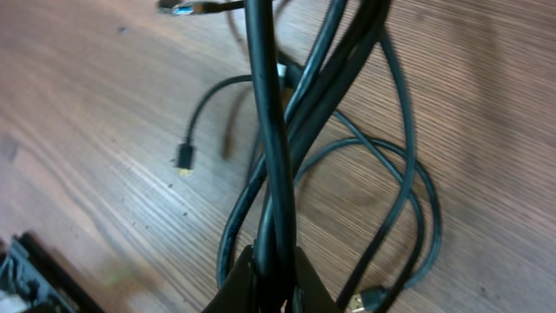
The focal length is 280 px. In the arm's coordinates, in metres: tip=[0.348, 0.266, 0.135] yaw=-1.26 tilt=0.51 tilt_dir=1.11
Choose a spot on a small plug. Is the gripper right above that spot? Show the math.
Small plug: at (184, 160)
Spot straight below the gripper: (341, 185)
Offset right in the picture ≈ -0.158 m
Offset up in the picture ≈ 0.014 m
Picture right, in the arm's axes = (cos(yaw), sin(yaw)) = (cos(-1.26), sin(-1.26)) = (0.306, -0.952)
Picture up, in the arm's axes = (-sin(yaw), cos(yaw)) = (0.952, 0.306)
Move = offset right × picture right + offset up × picture up = -0.158 × (0.306, -0.952) + 0.014 × (0.952, 0.306) = (-0.035, 0.155) m
Goal = tip + move = (0.348, 0.266) + (-0.035, 0.155) = (0.313, 0.421) m
Length of the move = √((-0.035)² + 0.155²) = 0.159 m
Lined up (within 0.02 m)? 0.159 ≥ 0.02, so no
